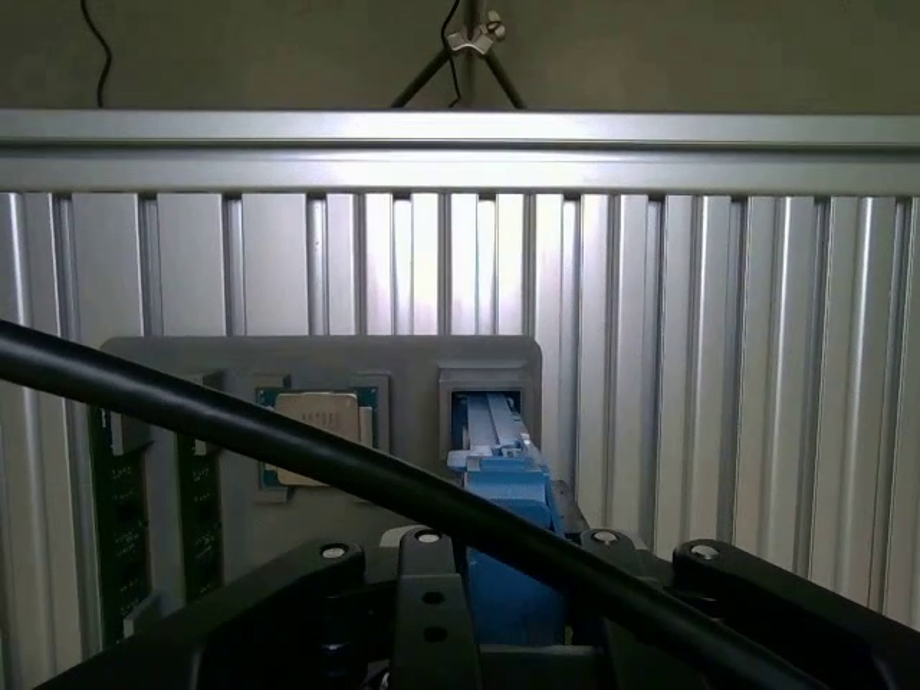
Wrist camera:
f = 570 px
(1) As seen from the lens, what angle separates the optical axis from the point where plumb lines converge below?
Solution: ~4 degrees
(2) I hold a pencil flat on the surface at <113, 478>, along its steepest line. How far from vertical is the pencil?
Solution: ~13 degrees
